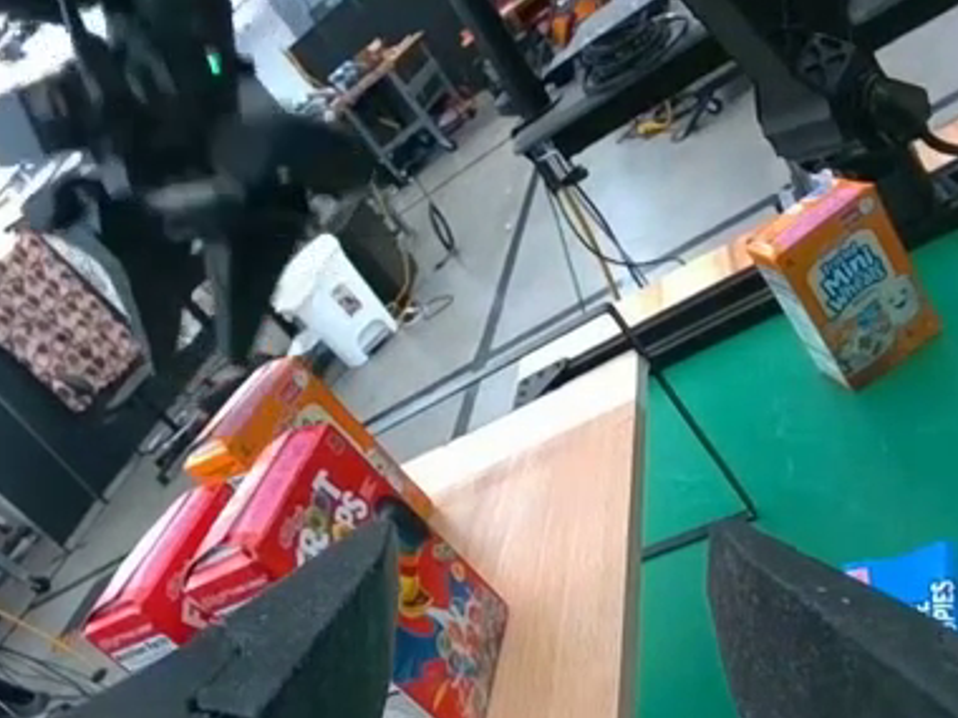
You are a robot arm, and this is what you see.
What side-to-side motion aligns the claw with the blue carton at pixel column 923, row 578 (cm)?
13.8cm to the right.
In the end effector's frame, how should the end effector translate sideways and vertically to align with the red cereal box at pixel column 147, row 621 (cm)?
13.5cm to the left, then 12.1cm down.
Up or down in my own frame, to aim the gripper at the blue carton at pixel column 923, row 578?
Down.
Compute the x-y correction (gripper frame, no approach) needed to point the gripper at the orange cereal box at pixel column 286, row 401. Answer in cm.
11.0cm to the left, then 8.0cm down.
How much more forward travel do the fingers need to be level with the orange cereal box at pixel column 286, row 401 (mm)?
Approx. 294mm.
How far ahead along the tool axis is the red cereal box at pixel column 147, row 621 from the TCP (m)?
Approx. 0.162m.
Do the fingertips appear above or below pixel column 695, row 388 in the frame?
Below.
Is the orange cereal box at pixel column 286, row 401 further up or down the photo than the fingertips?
Up.
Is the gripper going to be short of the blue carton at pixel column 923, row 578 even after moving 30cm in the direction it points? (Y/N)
N.
